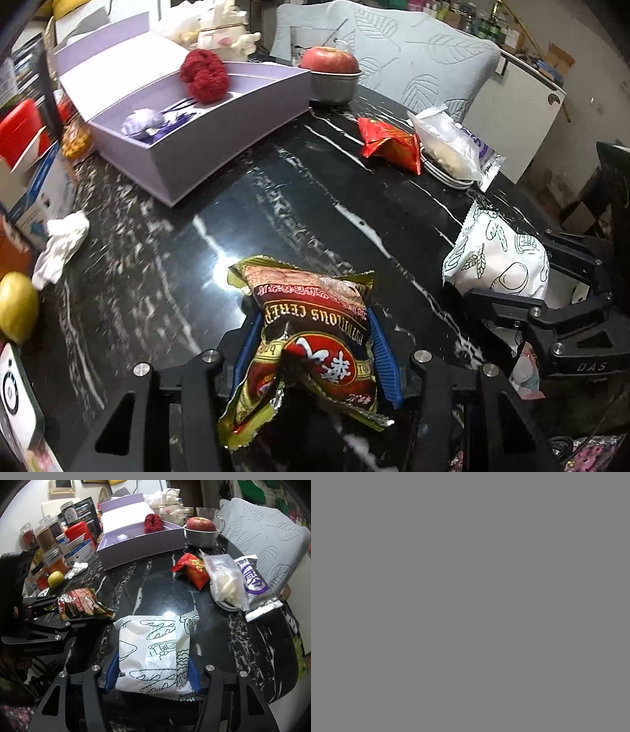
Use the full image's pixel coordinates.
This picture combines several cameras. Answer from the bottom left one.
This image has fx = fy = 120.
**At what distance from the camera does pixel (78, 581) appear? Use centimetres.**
Approx. 27.5 cm.

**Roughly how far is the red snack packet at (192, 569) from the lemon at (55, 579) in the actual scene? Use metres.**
Approx. 0.371 m.

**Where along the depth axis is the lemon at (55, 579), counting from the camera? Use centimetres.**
Approx. 26.4 cm.

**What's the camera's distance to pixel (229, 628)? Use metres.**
Approx. 0.130 m.

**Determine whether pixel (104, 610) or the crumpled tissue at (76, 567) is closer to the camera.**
Pixel (104, 610).

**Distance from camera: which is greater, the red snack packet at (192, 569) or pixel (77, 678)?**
The red snack packet at (192, 569).

